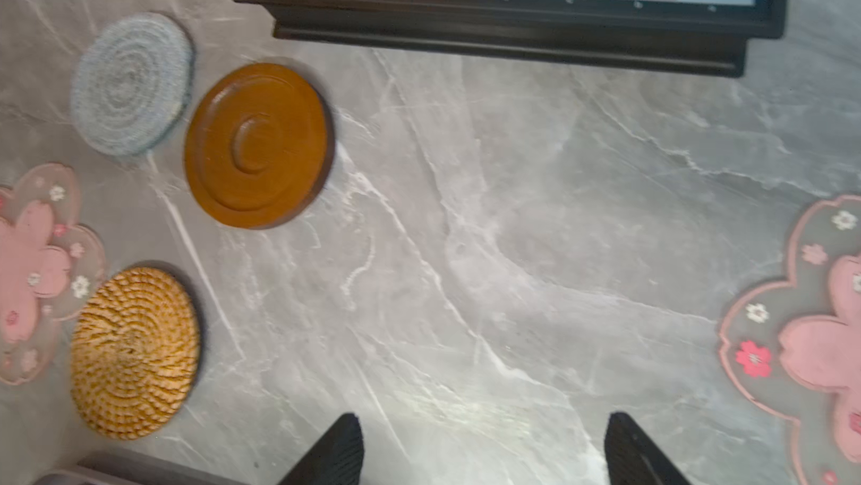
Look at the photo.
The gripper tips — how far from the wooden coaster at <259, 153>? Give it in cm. 24.1
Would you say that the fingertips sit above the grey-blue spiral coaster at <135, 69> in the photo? no
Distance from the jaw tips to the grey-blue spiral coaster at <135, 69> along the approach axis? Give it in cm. 24.0
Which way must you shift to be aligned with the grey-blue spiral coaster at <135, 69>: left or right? left
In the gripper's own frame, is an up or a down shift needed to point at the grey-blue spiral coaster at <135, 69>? up
